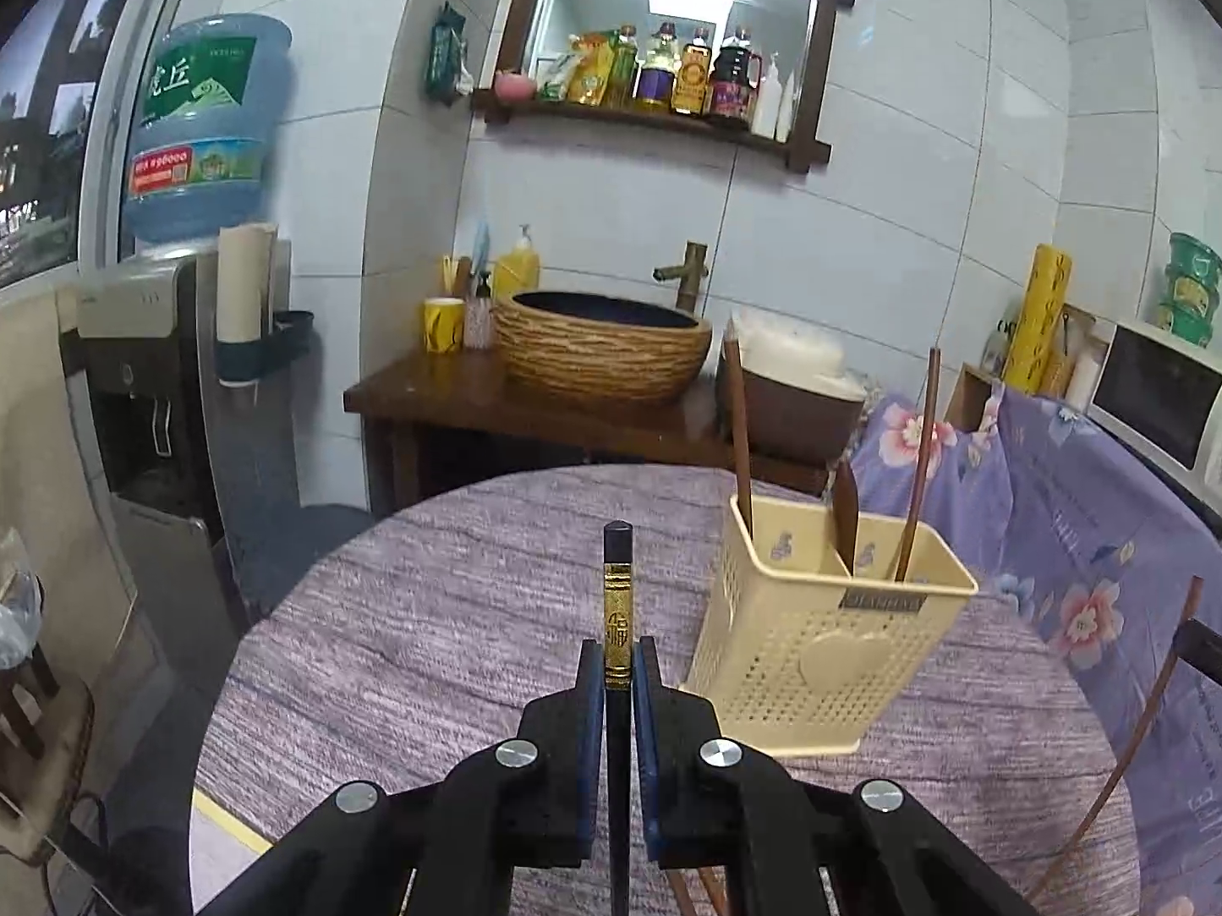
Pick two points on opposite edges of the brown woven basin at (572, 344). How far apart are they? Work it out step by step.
Actual size ~ 33.7 cm
Edge pixels: (498, 337), (703, 359)
Size in the image = sqrt((703 - 498)**2 + (359 - 337)**2) = 206 px
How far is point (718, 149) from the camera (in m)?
0.90
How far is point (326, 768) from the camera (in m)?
0.24
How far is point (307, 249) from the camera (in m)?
0.68
